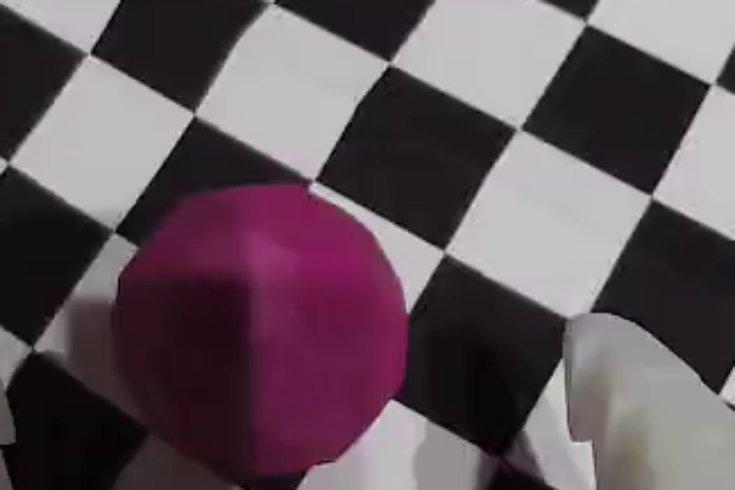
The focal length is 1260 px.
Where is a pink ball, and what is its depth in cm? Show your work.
Location: (259, 307)
Edges: (172, 440), (351, 217)
Apparent size = √((351 - 172)² + (440 - 217)²) = 286 px
Physical size ≈ 3.2 cm
Distance = focal length × physical size / apparent size = 1260 × 3.2 / 286 = 14.1 cm
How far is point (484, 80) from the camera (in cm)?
17.2
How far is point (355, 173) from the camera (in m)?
0.17
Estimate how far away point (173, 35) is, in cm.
17.6
